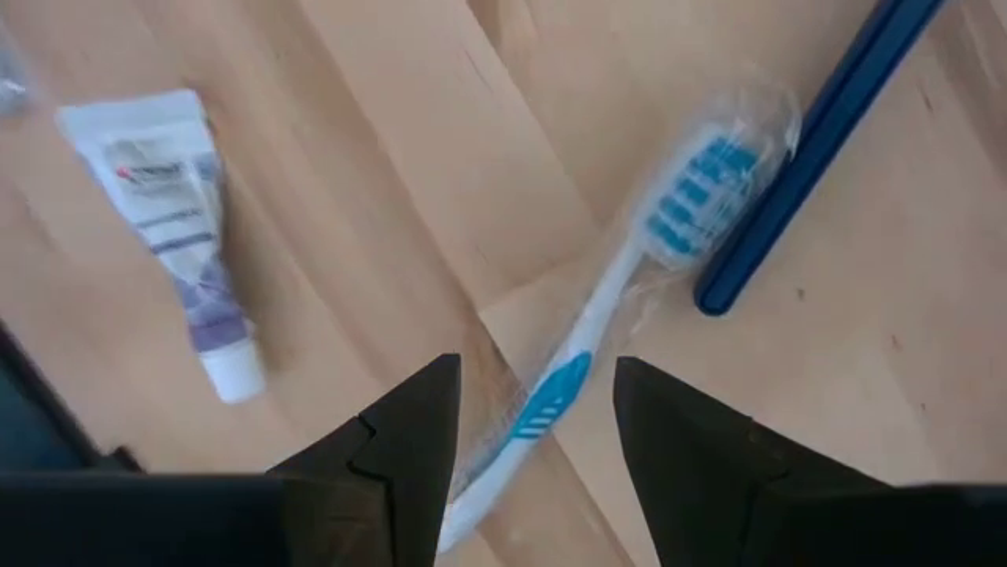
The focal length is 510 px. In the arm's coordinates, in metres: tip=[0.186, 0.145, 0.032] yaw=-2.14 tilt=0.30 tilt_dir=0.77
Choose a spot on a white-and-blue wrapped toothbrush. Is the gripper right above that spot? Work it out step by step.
White-and-blue wrapped toothbrush: at (631, 300)
Where the gripper would land: (580, 308)
Gap right in the picture ~ 0.014 m
Gap up in the picture ~ 0.003 m
Picture right, in the arm's axes = (cos(yaw), sin(yaw)) = (cos(-2.14), sin(-2.14)) = (-0.539, -0.842)
Picture up, in the arm's axes = (-sin(yaw), cos(yaw)) = (0.842, -0.539)
Move = gap right * picture right + gap up * picture up = 0.014 * (-0.539, -0.842) + 0.003 * (0.842, -0.539) = (-0.005, -0.013) m
Goal = tip + move = (0.186, 0.145) + (-0.005, -0.013) = (0.181, 0.132) m
Distance to move = sqrt((-0.005)**2 + (-0.013)**2) = 0.014 m
Lined up (within 0.02 m)? 0.014 < 0.02, so yes
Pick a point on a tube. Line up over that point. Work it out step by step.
Tube: at (173, 221)
Where the gripper would land: (580, 308)
Gap right in the picture ~ -0.122 m
Gap up in the picture ~ 0.023 m
Picture right, in the arm's axes = (cos(yaw), sin(yaw)) = (cos(-2.14), sin(-2.14)) = (-0.539, -0.842)
Picture up, in the arm's axes = (-sin(yaw), cos(yaw)) = (0.842, -0.539)
Move = gap right * picture right + gap up * picture up = -0.122 * (-0.539, -0.842) + 0.023 * (0.842, -0.539) = (0.085, 0.090) m
Goal = tip + move = (0.186, 0.145) + (0.085, 0.090) = (0.271, 0.235) m
Distance to move = sqrt(0.085**2 + 0.090**2) = 0.124 m
Lined up before moving (within 0.02 m)? 0.124 >= 0.02, so no
